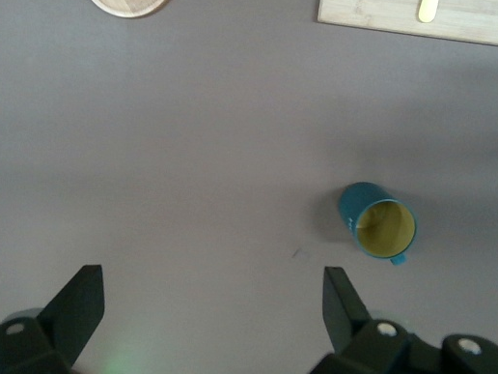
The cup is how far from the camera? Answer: 55.4 cm
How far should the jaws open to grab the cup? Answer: 11.5 cm
